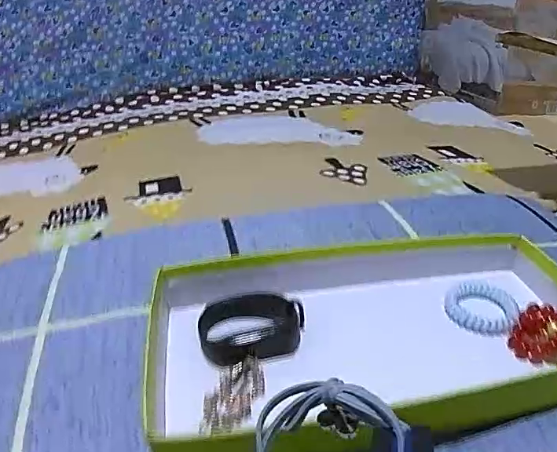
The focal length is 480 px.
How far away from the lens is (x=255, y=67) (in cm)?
141.3

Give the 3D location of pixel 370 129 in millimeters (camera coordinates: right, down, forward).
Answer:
(192, -213, 1035)

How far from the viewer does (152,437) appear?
191 mm

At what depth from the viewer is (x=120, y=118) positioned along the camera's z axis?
116.2 cm

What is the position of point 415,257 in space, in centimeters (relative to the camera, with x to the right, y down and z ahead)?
(10.2, 2.3, 34.9)

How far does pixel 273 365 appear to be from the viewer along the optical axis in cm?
27.4

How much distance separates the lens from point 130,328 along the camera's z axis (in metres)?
0.317

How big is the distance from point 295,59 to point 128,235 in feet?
3.738

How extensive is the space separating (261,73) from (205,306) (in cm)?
121.3

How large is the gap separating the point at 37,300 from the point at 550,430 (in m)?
0.373

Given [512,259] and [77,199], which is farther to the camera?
[77,199]

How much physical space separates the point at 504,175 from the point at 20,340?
0.761 m

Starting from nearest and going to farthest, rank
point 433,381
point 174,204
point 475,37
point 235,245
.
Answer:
1. point 433,381
2. point 235,245
3. point 174,204
4. point 475,37

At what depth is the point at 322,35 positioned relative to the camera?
1428 mm

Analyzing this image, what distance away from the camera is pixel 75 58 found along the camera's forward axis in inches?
48.34

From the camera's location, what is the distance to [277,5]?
53.03 inches

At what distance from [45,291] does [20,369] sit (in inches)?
3.71

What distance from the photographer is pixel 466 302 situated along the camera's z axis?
321mm

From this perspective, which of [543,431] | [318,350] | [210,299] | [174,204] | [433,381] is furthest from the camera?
[174,204]

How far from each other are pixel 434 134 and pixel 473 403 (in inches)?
35.40

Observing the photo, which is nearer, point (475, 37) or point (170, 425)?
point (170, 425)

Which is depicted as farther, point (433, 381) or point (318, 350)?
point (318, 350)

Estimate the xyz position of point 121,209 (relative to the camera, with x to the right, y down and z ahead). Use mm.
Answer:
(-225, -29, 668)
